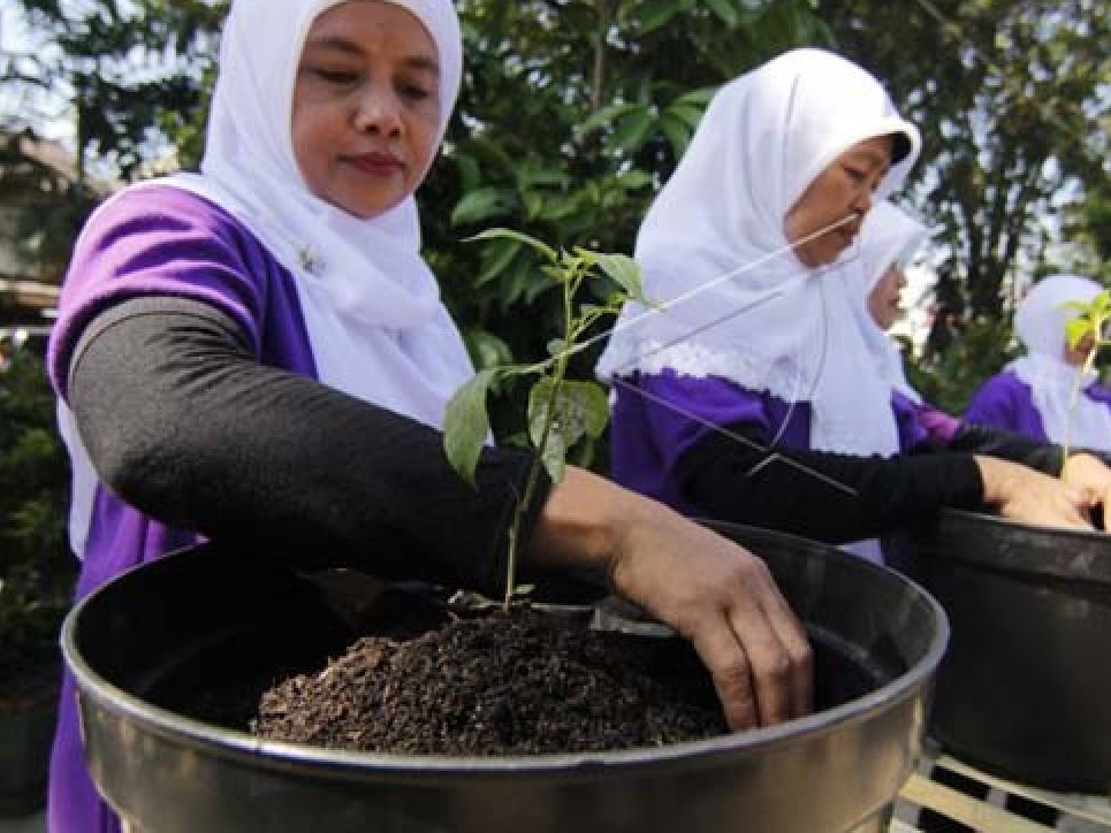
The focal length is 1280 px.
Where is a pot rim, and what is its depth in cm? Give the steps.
Position in the image: (495, 765)
Edges: (88, 696), (930, 675)
Size in pixels = sqrt((930 - 88)^2 + (696 - 675)^2) = 842 px
Physical size: about 39.5 cm
Depth = focal length * physical size / size in pixels = 1280 * 39.5 / 842 = 60.0 cm
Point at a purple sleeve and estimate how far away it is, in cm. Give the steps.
Position in the image: (154, 265)
Edges: (60, 295), (245, 237)
Size in pixels = sqrt((245 - 60)^2 + (295 - 237)^2) = 194 px
Physical size: about 14.9 cm
Depth = focal length * physical size / size in pixels = 1280 * 14.9 / 194 = 98.3 cm
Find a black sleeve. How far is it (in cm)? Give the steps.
Position in the image: (280, 455)
Edges: (73, 368), (503, 547)
Size in pixels = sqrt((503 - 73)^2 + (547 - 368)^2) = 466 px
Physical size: about 29.0 cm
Depth = focal length * physical size / size in pixels = 1280 * 29.0 / 466 = 79.7 cm
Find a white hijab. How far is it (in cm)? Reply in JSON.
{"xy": [301, 229], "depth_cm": 121.9}
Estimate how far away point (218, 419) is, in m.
0.79
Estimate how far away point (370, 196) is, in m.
1.31
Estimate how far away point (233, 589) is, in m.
0.92
